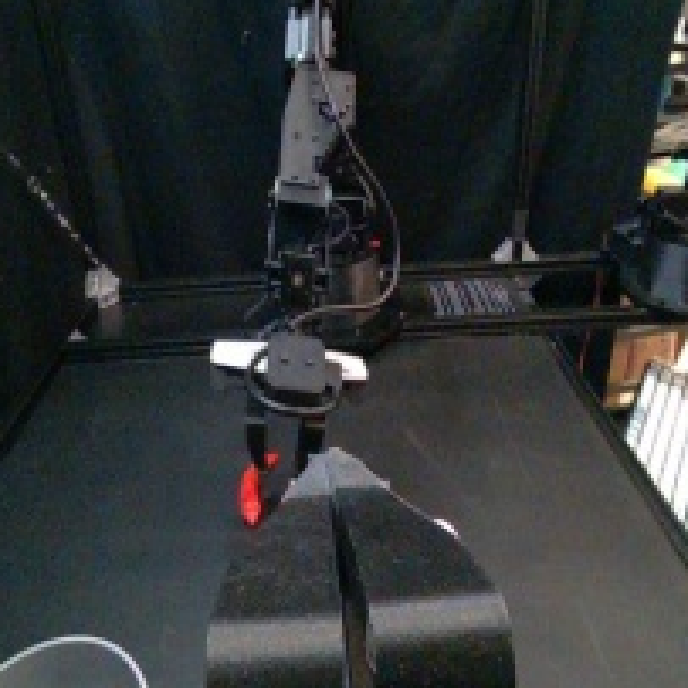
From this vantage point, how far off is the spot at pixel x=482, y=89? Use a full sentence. From where the picture was taken, the spot at pixel x=482, y=89 is about 926 millimeters away.
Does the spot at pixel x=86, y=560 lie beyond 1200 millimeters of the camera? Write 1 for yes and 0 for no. 0
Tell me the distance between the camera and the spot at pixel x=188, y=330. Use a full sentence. Looking through the camera, the spot at pixel x=188, y=330 is about 850 millimeters away.
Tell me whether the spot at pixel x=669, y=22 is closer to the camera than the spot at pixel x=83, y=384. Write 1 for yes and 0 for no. 0
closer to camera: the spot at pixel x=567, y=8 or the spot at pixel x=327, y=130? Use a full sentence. Of the spot at pixel x=567, y=8 and the spot at pixel x=327, y=130, the lower depth value goes to the spot at pixel x=327, y=130.
